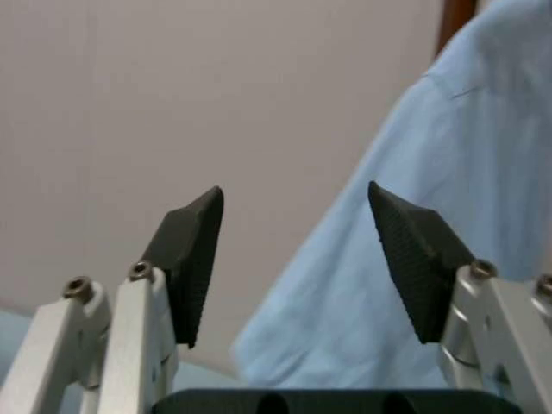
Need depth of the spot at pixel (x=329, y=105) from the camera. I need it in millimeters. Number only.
500

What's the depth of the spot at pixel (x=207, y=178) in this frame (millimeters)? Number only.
545

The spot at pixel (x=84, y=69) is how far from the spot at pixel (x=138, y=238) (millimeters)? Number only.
279

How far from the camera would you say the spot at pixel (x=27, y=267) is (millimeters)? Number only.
619

